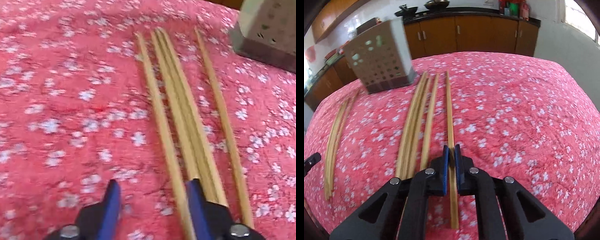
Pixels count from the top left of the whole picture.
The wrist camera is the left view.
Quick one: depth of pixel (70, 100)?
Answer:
It's about 17.9 cm away.
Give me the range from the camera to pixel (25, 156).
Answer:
Depth: 14.5 cm.
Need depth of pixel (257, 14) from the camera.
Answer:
It's roughly 22.0 cm from the lens.
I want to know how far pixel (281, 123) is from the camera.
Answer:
It's roughly 20.2 cm from the lens.
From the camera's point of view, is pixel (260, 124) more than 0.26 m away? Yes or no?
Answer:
no
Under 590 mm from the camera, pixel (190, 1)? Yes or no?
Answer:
yes
